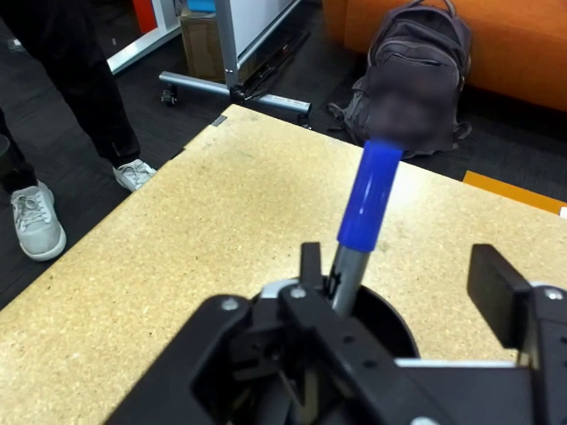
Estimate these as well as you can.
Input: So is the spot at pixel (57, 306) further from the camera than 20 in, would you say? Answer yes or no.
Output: No
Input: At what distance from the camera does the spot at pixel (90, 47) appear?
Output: Around 46.1 in
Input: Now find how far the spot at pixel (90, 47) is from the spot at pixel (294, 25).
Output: Around 49.3 in
